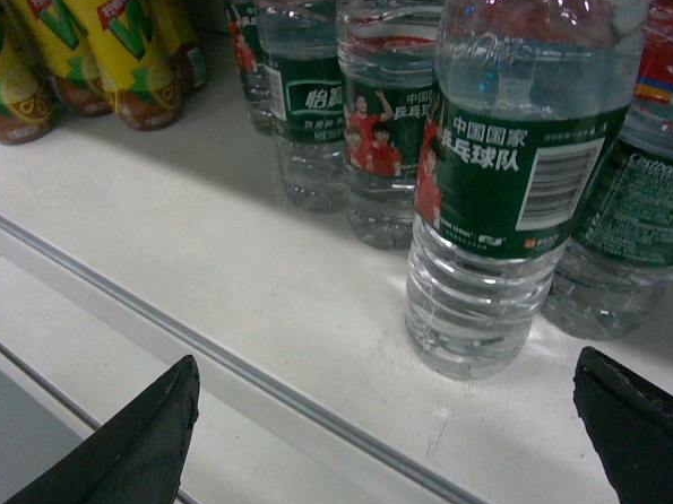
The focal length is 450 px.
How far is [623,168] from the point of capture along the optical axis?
0.578 ft

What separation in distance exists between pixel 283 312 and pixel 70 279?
0.159m

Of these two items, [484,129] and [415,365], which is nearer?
[484,129]

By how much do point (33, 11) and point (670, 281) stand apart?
500mm

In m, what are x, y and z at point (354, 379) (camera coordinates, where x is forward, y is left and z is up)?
(0.234, -0.009, -0.067)

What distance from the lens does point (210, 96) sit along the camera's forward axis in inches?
18.58

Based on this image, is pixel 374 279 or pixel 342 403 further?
pixel 374 279

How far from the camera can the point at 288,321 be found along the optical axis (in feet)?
0.861

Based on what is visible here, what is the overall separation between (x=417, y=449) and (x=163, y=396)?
0.156 metres

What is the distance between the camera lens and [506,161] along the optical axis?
5.20 inches

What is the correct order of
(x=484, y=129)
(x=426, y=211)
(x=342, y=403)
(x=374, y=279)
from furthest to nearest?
(x=374, y=279), (x=342, y=403), (x=426, y=211), (x=484, y=129)

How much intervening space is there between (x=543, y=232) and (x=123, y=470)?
13.5 cm

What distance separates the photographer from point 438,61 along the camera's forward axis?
139mm

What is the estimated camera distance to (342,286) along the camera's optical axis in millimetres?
280

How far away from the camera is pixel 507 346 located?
207mm

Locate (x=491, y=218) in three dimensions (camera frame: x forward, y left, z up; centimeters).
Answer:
(14.7, -5.0, 1.1)

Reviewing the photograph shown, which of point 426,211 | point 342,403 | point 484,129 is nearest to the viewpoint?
point 484,129

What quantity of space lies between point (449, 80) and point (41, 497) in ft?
0.438

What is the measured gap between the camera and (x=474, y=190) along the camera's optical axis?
0.143 m

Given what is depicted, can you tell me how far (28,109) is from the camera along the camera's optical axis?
1.359 ft

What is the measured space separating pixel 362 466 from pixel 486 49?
184 mm

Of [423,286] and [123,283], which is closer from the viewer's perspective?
[423,286]

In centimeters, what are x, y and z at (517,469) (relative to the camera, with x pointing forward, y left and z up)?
(19.7, -8.1, -9.8)
